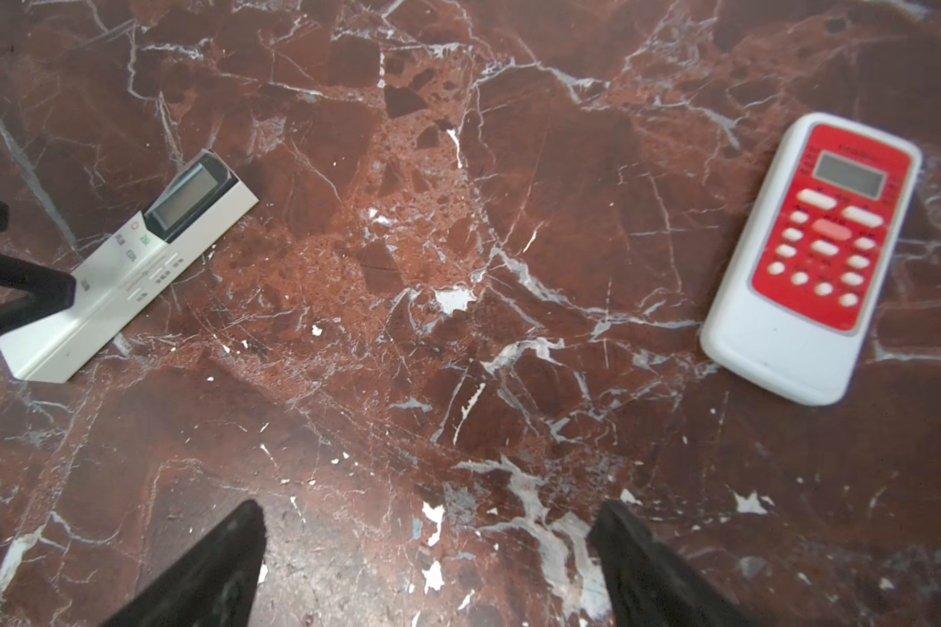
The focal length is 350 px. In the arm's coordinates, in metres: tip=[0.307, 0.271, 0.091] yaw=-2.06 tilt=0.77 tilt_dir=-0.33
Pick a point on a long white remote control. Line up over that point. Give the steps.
Long white remote control: pixel (785, 327)
Spot straight below the gripper: (446, 478)
Error right in the image ≈ 0.152 m
Error up in the image ≈ 0.061 m
Image right, in the arm's axes = (cos(yaw), sin(yaw)) = (cos(-2.06), sin(-2.06)) = (-0.470, -0.883)
Image up, in the arm's axes = (-sin(yaw), cos(yaw)) = (0.883, -0.470)
Move = error right · image right + error up · image up = 0.152 · (-0.470, -0.883) + 0.061 · (0.883, -0.470) = (-0.018, -0.163) m
Goal = tip + move = (0.307, 0.271) + (-0.018, -0.163) = (0.289, 0.108) m
Distance to move = √((-0.018)² + (-0.163)²) = 0.164 m
Lined up before the move (within 0.02 m)? 0.164 ≥ 0.02, so no
